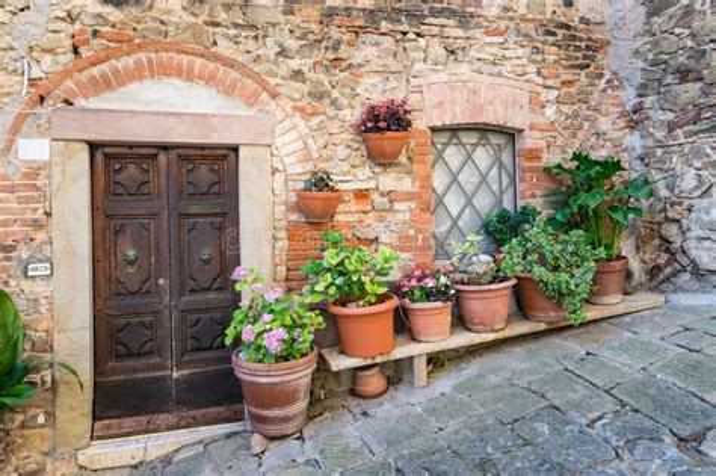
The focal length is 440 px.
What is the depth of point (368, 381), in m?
3.27
